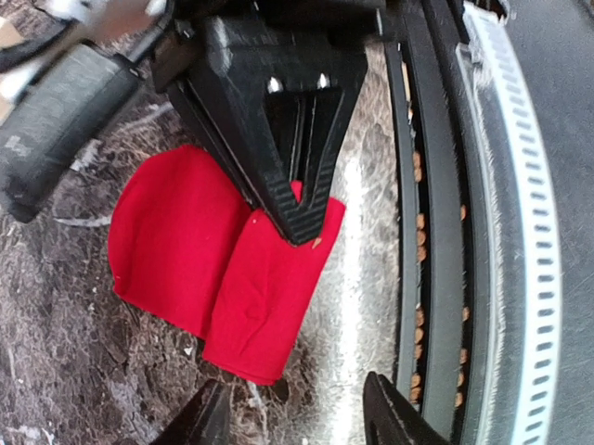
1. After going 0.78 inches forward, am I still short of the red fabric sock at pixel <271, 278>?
Yes
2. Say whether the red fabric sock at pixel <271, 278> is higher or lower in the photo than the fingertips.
Higher
